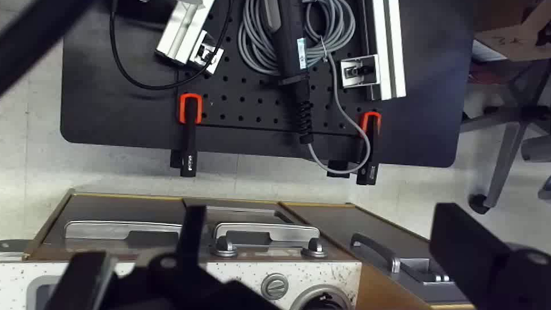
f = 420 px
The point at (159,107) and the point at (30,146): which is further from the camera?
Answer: the point at (30,146)
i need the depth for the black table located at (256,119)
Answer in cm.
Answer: 58.0 centimeters
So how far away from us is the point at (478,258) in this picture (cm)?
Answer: 12.9 centimeters
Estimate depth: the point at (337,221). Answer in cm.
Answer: 109.2 centimeters
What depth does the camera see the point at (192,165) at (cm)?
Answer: 55.7 centimeters
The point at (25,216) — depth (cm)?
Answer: 115.5 centimeters
